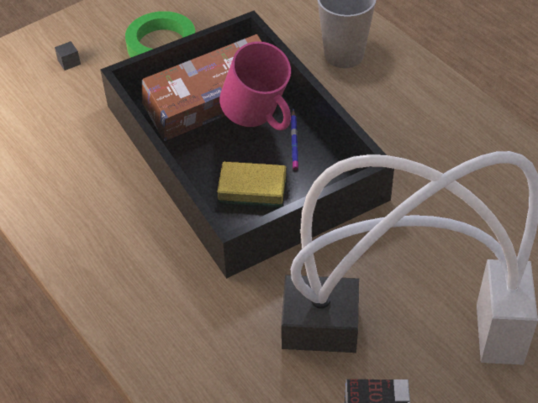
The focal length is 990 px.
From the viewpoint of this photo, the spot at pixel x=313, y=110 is 4.8ft away.
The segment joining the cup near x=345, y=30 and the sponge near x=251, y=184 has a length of 1.0ft.
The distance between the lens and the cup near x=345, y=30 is 4.9ft.
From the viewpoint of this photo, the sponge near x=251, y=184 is 4.5ft away.
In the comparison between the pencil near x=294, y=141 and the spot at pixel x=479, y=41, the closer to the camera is the pencil near x=294, y=141.
